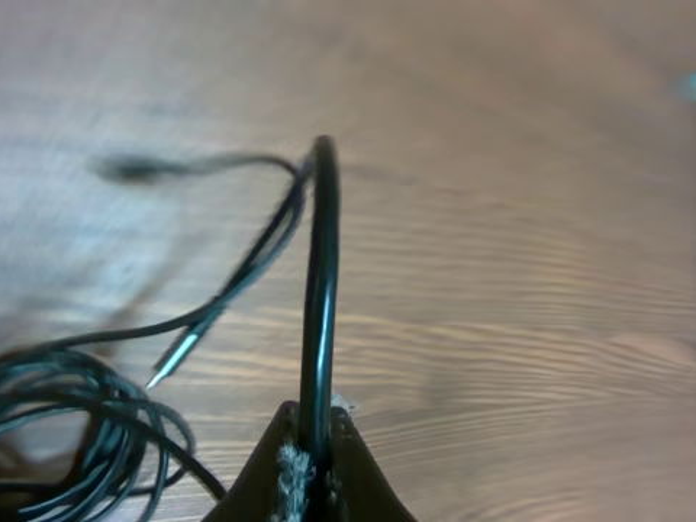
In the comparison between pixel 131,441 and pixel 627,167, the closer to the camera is pixel 131,441.
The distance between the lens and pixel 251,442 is 30.8 centimetres.
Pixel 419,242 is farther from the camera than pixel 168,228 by 11.7 centimetres.
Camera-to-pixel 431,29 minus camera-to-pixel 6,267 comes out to 19.0 centimetres.
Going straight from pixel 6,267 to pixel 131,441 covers 11.5 centimetres.
